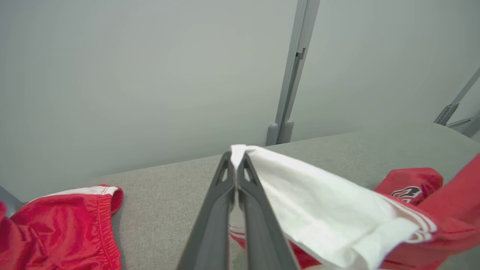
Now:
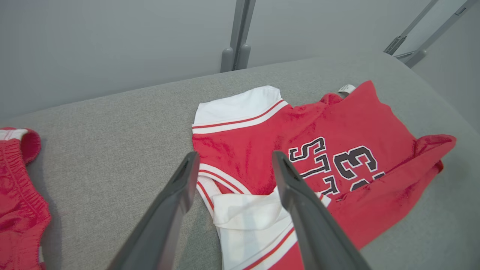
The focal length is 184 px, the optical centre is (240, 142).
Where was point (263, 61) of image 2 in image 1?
[305, 133]
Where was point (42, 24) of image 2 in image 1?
[138, 108]
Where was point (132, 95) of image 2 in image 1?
[196, 163]
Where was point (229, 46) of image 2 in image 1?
[274, 122]
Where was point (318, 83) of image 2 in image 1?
[365, 155]
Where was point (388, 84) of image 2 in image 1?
[445, 156]
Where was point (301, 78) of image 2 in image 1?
[347, 151]
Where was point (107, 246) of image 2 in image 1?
out of view
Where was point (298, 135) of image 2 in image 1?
hidden
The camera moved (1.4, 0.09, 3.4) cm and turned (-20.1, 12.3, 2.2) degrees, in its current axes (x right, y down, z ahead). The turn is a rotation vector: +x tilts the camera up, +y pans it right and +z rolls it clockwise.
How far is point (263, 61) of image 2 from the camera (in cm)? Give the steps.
In image 1: (305, 133)
Lens distortion: small
Without the rotation = (305, 133) rotated by (20.1, -12.3, -2.2) degrees = (265, 64)
Shift in y = 64 - 61 = 3 px, too small to triangulate
Depth by eye ≈ 72.3 cm
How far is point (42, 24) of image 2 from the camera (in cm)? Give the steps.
In image 1: (138, 108)
Lens distortion: too large to triangulate
Depth by eye ≈ 33.9 cm
